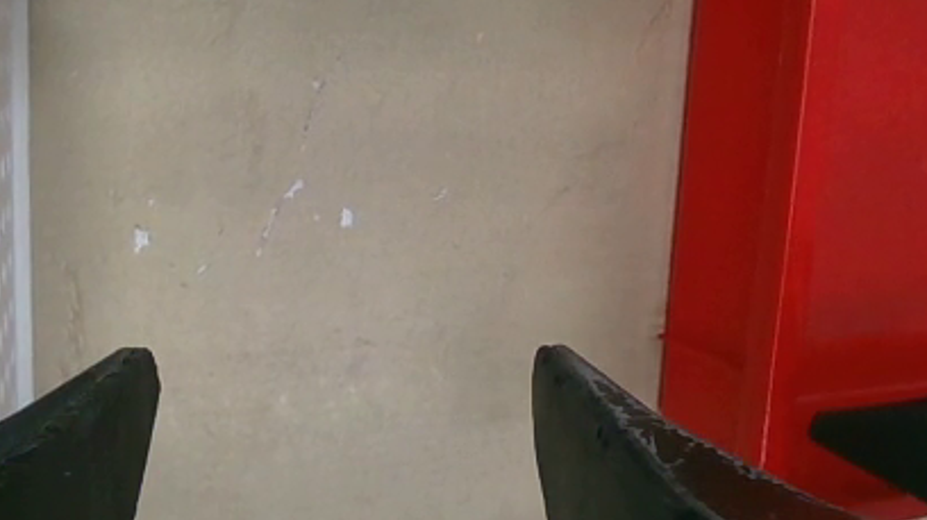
What's the forward offset of the red container at (891, 200) from the fingertips along the tool axis? I need it in meters. Just the number.
0.202

Sideways, where's the red container at (891, 200) compared to the fingertips? I need it in meters. Just the number. Use signs: + is right.
0.246

